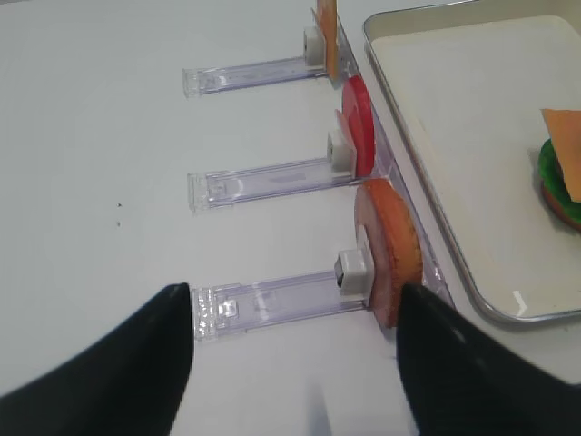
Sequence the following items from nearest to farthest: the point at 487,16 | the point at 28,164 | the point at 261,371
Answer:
the point at 261,371, the point at 28,164, the point at 487,16

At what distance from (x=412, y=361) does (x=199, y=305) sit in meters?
0.252

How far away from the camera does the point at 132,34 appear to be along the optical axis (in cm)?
54.1

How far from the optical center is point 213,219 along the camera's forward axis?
38.0cm

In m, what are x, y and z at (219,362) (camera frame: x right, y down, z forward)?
(-0.050, 0.114, 0.310)

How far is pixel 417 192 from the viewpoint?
384 millimetres

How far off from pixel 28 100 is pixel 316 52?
0.311 meters

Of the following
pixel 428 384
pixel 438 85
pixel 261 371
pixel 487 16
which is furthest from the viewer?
pixel 487 16

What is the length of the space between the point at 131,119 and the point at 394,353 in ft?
1.097

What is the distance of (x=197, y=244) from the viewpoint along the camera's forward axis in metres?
0.365

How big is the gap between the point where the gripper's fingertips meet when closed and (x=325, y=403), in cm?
20.1

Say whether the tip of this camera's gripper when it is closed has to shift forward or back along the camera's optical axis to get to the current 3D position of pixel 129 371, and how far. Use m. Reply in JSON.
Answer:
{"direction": "back", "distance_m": 0.042}

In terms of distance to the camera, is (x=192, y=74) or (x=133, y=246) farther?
(x=192, y=74)

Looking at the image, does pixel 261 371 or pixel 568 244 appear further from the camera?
pixel 568 244

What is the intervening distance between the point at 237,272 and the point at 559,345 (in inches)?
9.18

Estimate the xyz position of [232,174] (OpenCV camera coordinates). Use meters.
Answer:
(-0.054, -0.021, 0.407)

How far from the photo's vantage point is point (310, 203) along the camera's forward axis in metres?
0.385

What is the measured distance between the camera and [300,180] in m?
0.400

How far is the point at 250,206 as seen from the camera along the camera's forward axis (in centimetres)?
38.5

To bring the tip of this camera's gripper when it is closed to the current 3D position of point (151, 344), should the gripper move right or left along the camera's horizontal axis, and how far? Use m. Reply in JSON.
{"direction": "left", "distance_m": 0.029}

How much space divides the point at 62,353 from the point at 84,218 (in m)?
0.116

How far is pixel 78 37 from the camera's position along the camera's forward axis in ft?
1.784

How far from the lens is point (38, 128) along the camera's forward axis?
1.488 feet

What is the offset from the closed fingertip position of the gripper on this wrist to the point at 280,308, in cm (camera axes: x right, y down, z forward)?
(-0.9, 5.4, 20.9)

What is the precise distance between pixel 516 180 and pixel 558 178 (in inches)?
1.45

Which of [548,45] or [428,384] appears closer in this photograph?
[428,384]

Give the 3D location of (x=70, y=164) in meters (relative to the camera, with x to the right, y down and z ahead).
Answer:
(-0.209, -0.031, 0.423)
